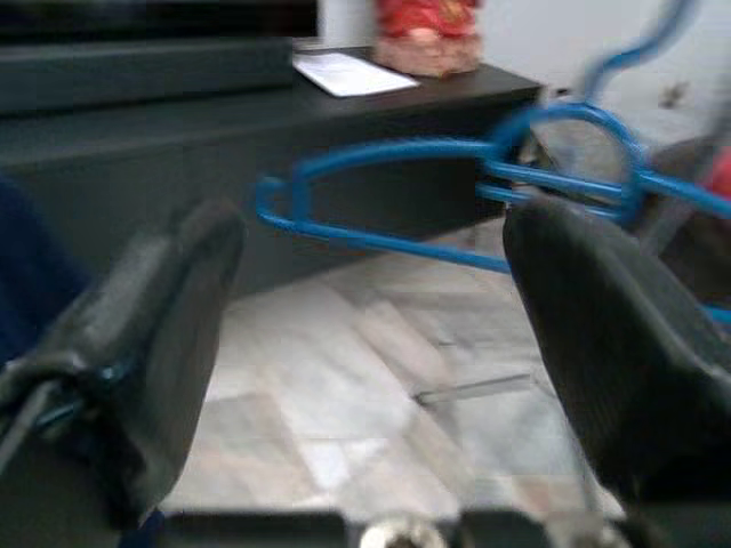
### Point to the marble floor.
(x=377, y=388)

